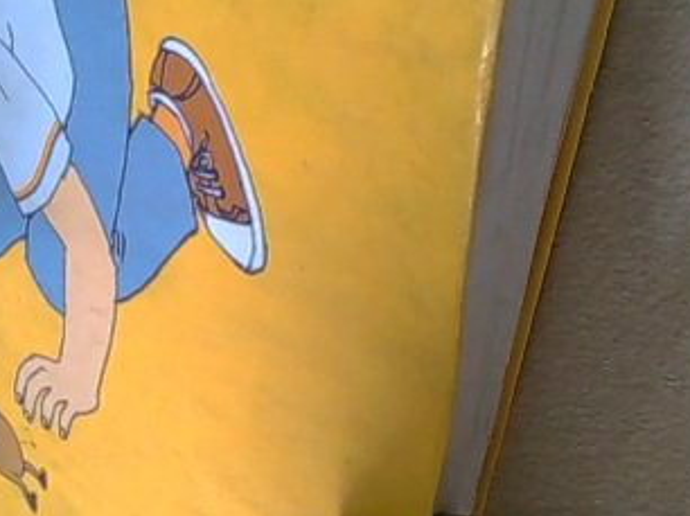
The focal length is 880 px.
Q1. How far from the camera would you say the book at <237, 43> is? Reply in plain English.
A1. Roughly 8.5 cm.

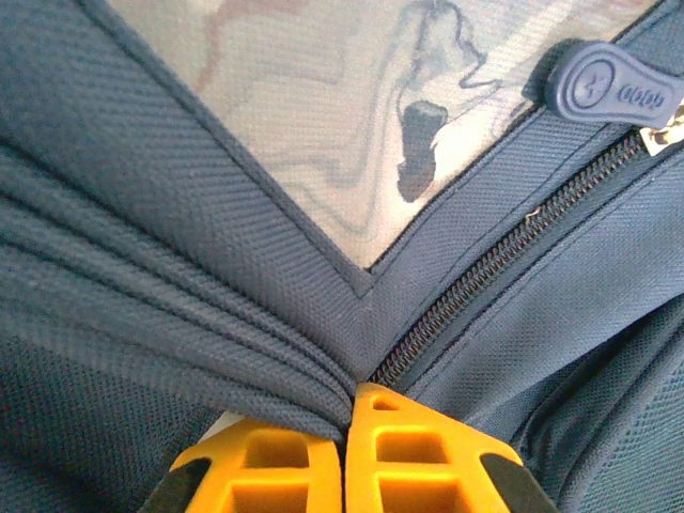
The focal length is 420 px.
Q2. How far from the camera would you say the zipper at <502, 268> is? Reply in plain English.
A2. Roughly 10.2 cm.

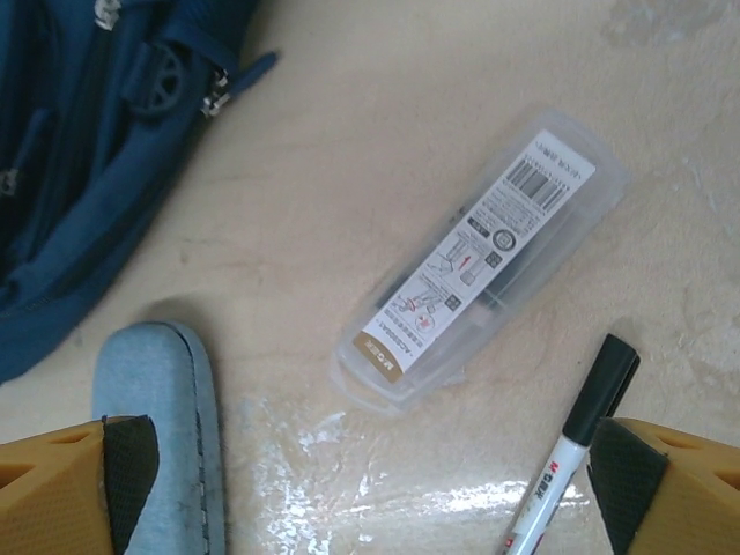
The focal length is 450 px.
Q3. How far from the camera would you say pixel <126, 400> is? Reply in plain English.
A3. Roughly 21.2 cm.

